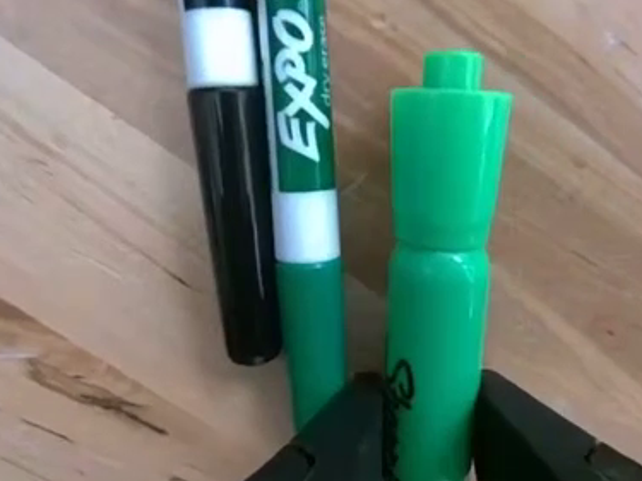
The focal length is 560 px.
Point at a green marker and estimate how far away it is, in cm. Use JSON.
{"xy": [449, 117], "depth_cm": 7.5}
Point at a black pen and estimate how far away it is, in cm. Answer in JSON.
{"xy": [228, 194], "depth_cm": 8.5}
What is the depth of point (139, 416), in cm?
11.0
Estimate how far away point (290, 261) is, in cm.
8.8
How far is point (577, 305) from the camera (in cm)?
9.9
